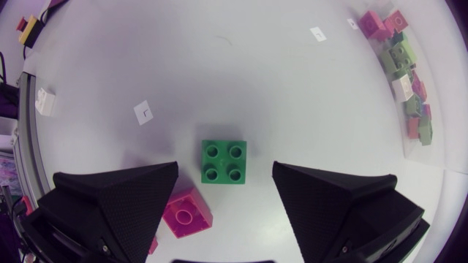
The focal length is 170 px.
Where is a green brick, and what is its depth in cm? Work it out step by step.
Pixel: (224, 161)
Opposite edges: (201, 162), (246, 162)
Span in the image = 246 − 201 = 45 px
Actual span ≈ 3.1 cm
Distance = focal length × actual span / span in the image = 170 × 3.1 / 45 = 11.7 cm
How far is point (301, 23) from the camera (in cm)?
14.7
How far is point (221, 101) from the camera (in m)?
0.14
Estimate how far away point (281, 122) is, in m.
0.14
